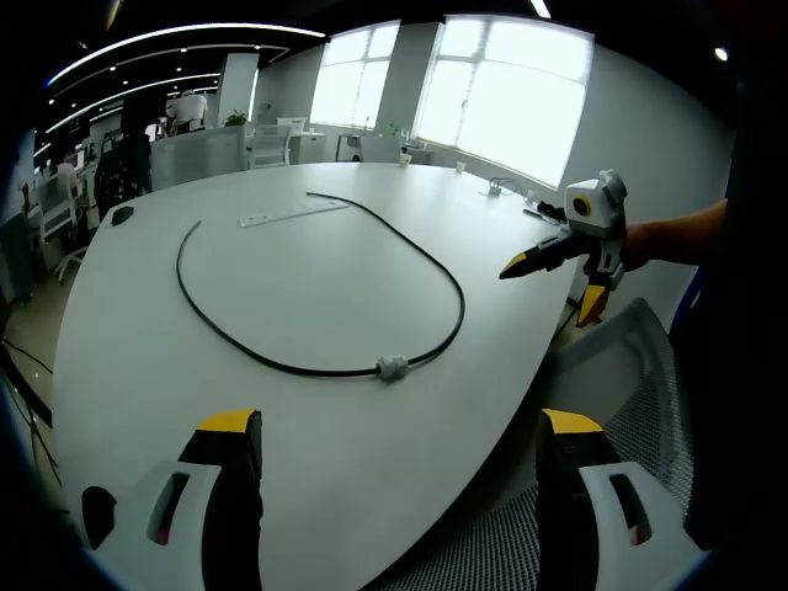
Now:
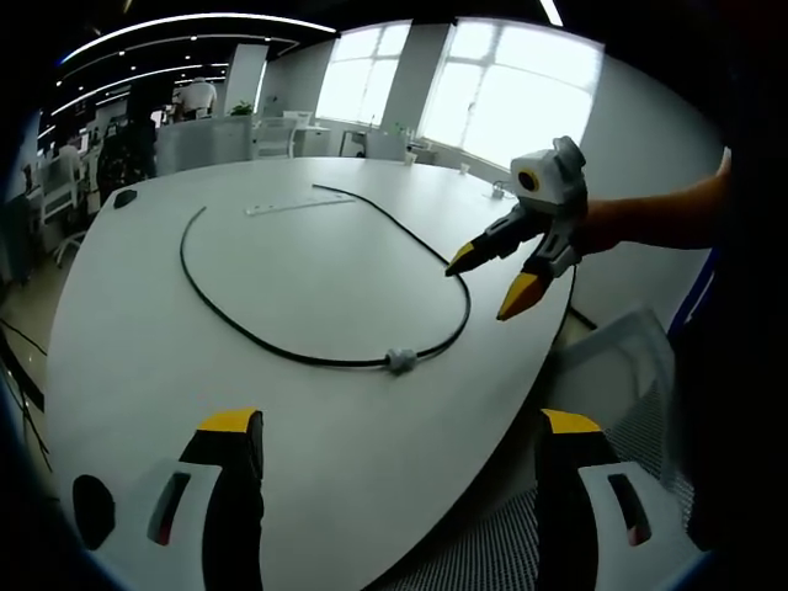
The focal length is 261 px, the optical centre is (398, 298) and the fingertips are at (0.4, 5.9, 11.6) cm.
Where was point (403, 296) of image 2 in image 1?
[397, 302]
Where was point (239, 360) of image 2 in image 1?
[234, 372]
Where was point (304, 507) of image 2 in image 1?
[302, 513]
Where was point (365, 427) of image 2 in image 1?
[357, 436]
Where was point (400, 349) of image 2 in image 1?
[391, 357]
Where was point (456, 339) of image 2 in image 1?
[449, 343]
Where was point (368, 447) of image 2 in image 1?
[361, 455]
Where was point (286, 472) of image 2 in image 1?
[284, 480]
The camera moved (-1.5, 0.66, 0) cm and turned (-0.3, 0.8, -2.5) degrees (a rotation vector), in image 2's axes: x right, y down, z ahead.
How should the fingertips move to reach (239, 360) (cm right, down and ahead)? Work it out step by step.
In image 1: (234, 372)
Lens distortion: too large to triangulate
Depth: about 22.2 cm
Right of the camera: about -16.0 cm
Down from the camera: about 6.2 cm
From the fingertips = (right, down, depth) - fingertips = (-16.0, 6.2, 22.2) - (0.4, 5.9, 11.6) = (-16.4, 0.3, 10.6) cm
Between the fingers? no
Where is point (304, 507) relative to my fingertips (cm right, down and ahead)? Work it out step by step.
In image 1: (302, 513)
Lens distortion: too large to triangulate
Depth: about 13.8 cm
Right of the camera: about -7.0 cm
Down from the camera: about 15.7 cm
From the fingertips = (right, down, depth) - fingertips = (-7.0, 15.7, 13.8) - (0.4, 5.9, 11.6) = (-7.4, 9.8, 2.2) cm
Between the fingers? no
